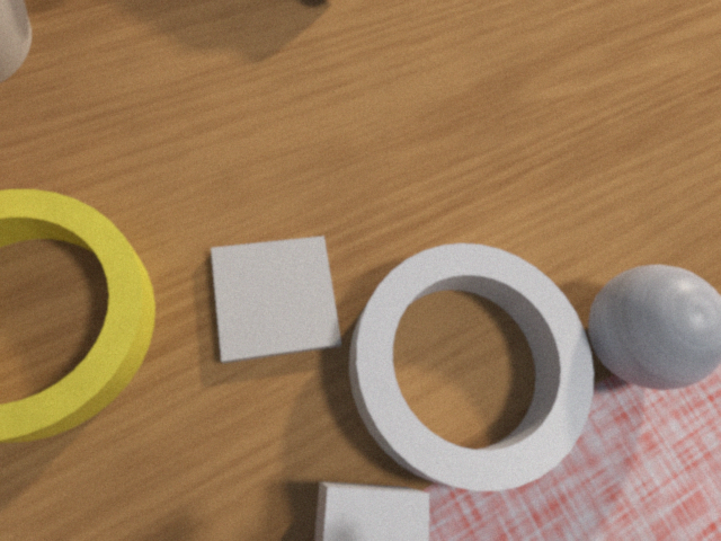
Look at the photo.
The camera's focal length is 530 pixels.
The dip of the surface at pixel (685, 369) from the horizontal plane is 51°.
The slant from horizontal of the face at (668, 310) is 25°.
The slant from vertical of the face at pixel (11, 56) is 12°.
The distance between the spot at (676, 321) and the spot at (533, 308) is 2.2 inches.
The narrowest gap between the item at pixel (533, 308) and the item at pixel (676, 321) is 0.2 inches.
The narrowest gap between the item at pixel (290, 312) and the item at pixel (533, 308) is 0.2 inches.
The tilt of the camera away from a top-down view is 21°.
